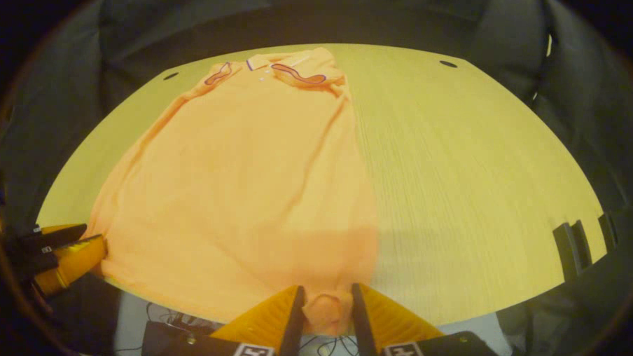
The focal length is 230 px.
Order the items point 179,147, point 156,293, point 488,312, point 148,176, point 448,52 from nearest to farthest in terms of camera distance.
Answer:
point 488,312 < point 156,293 < point 148,176 < point 179,147 < point 448,52

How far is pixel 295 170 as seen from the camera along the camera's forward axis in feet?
0.707

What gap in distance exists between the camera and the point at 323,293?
0.417ft

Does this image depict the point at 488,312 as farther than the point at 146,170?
No

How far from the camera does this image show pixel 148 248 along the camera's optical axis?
156 millimetres

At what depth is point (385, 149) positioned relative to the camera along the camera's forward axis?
0.762 feet

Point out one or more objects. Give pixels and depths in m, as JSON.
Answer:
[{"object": "shirt", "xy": [241, 182], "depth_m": 0.208}, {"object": "counter", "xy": [480, 182], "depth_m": 0.192}]

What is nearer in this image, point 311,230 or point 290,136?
point 311,230

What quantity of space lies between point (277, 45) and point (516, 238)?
79.8cm

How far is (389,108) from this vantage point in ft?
0.962

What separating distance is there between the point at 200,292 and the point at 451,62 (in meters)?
0.803

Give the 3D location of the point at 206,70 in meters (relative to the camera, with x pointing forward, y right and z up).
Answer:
(0.502, -0.305, 0.344)

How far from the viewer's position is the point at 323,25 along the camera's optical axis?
0.541 meters

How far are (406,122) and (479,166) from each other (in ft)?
0.370

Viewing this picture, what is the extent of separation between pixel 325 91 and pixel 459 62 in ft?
1.831

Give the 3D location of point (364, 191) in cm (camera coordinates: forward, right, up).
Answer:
(19.4, 4.2, -1.3)

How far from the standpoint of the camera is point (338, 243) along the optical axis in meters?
0.160

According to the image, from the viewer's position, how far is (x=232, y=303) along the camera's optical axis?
129mm
